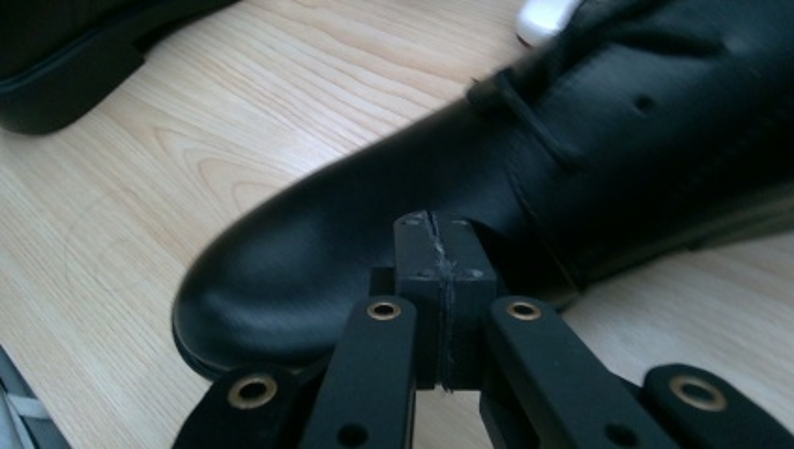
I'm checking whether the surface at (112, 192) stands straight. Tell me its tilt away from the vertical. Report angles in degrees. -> 90
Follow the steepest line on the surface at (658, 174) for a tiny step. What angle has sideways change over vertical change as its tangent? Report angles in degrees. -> 40
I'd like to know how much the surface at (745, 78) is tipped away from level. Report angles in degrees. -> 37
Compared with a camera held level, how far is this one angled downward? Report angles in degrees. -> 62
